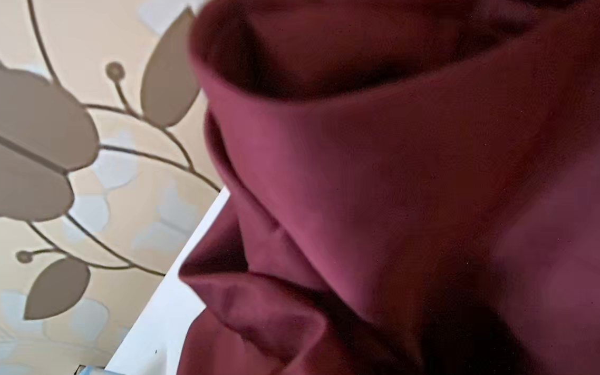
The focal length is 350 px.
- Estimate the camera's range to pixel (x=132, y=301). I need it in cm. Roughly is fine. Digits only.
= 46
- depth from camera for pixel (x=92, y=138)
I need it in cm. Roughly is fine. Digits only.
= 37
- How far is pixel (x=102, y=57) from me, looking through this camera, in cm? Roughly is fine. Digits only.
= 34
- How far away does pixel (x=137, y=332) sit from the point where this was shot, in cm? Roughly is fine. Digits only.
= 36
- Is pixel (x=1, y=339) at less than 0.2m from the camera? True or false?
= False.
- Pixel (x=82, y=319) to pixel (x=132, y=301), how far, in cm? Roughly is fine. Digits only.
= 7
